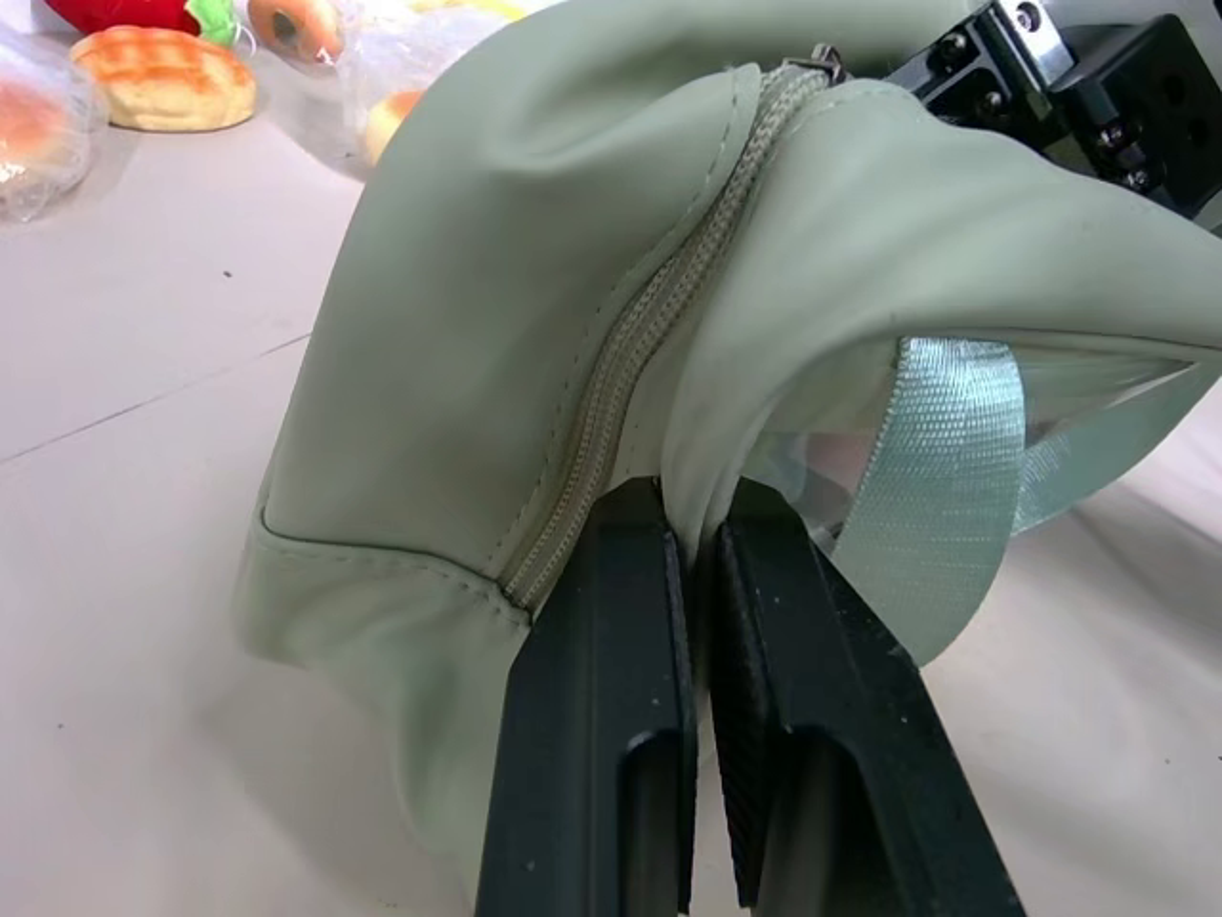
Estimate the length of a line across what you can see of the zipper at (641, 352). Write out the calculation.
Actual span ≈ 8.7 cm
Endpoints: (506, 590), (808, 61)
Apparent span = √((808 − 506)² + (590 − 61)²) = 609 px
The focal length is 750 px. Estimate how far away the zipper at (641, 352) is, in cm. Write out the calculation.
Distance from the camera = focal length × actual span / apparent span = 750 × 8.7 / 609 = 10.7 cm
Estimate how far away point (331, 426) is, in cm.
11.6
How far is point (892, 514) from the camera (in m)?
0.10
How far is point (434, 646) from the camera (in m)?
0.13
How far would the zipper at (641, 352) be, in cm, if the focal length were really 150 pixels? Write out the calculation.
Distance from the camera = focal length × actual span / apparent span = 150 × 8.7 / 609 = 2.1 cm
